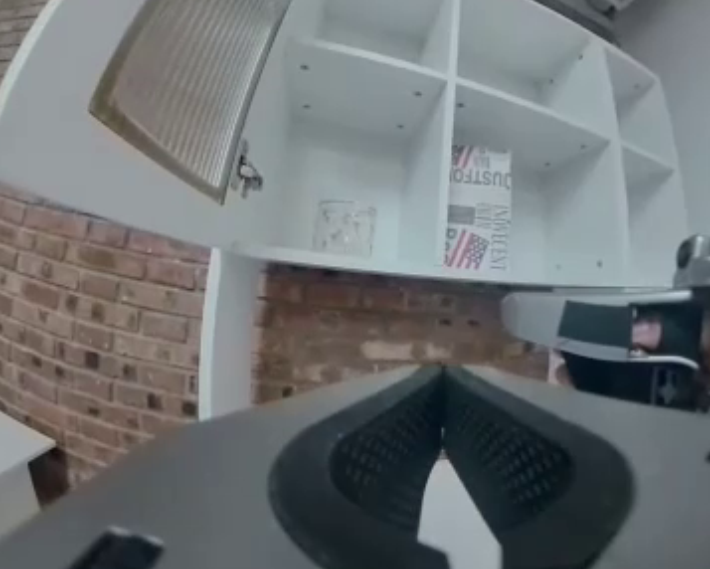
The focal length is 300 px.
The distance between the camera and the spot at pixel 589,44 comes out to 18 inches.
In this image, the depth of the cup located at 339,227 is roughly 24 inches.
The camera is separated from the spot at pixel 217,140 by 11 inches.
The distance between the lens and the spot at pixel 506,263 is 20 inches.
The Euclidean distance from the cup located at 339,227 to the spot at pixel 299,16 measures 16 inches.
Relative to the camera, the spot at pixel 299,16 sits at a depth of 15 inches.
Relative to the camera, the spot at pixel 673,327 sits at a depth of 3 inches.
Relative to the camera, the spot at pixel 219,98 sits at a depth of 10 inches.
